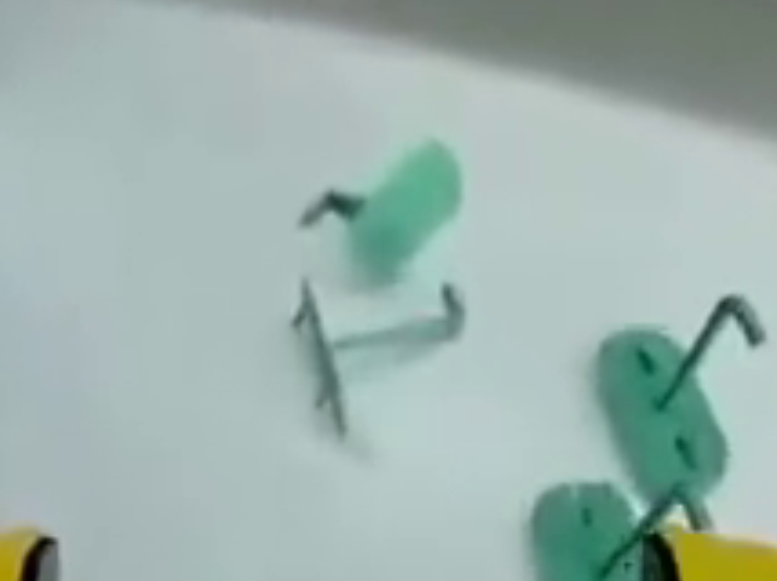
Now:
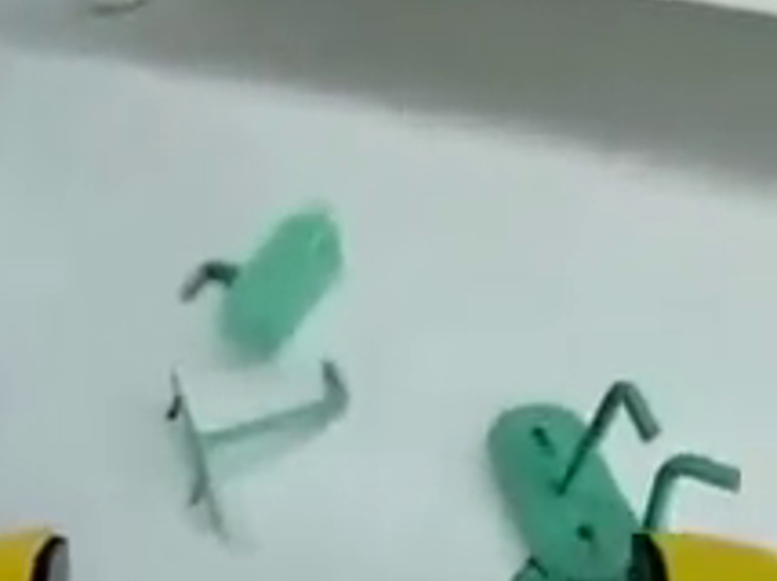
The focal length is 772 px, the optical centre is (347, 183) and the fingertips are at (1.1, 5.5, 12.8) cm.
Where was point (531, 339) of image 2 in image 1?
[636, 273]
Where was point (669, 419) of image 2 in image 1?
[771, 330]
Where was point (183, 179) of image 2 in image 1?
[291, 125]
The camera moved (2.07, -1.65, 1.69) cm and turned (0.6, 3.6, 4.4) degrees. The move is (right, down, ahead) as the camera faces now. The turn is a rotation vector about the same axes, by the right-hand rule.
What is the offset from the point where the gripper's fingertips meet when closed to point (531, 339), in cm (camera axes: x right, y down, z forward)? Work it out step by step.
Same point in image 1: (636, 273)
Lens distortion: large, but it mostly cancels out here
With the camera's turn undone = (636, 273) rotated by (-0.6, -3.6, -4.4) degrees = (588, 259)
Parallax in y = 259 - 339 = -80 px
Pixels from centre = 259 - 183 = 76 px
Depth = (focal length * move down - pixels from centre * move ahead) / parallax = (772 * (-1.65) - 76 * 1.69) / (-80) = (-1273.8 - 128.44) / (-80) = -1402.24 / (-80) = 17.5 cm
Right of the camera ≈ 4.3 cm
Down from the camera ≈ 3.7 cm
Offset = (right, down, depth) - fingertips = (4.3, 3.7, 17.5) - (1.1, 5.5, 12.8) = (3.2, -1.8, 4.7) cm
Between the fingers? no
